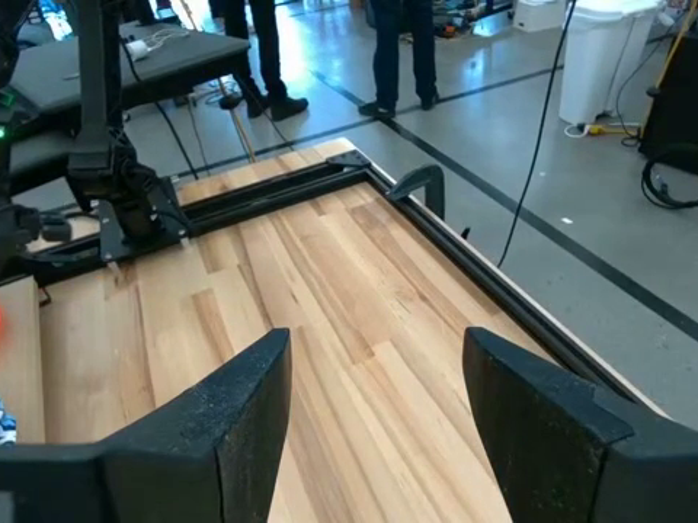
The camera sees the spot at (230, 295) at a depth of 603 millimeters.
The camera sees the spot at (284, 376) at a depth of 93 millimeters.
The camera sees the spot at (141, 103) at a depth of 959 millimeters.
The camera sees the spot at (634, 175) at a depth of 2234 millimeters.
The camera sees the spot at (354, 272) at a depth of 616 millimeters.
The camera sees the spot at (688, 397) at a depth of 1339 millimeters.
